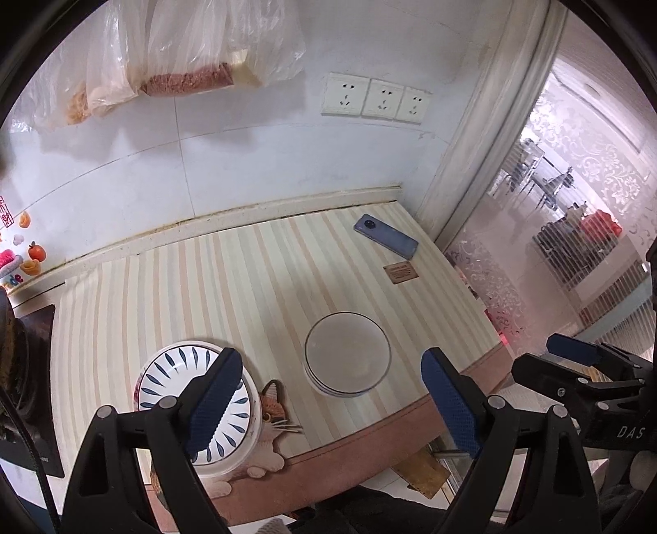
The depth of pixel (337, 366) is 30.0cm.
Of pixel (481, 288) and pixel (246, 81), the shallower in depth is pixel (246, 81).
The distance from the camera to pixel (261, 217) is 53.5cm.
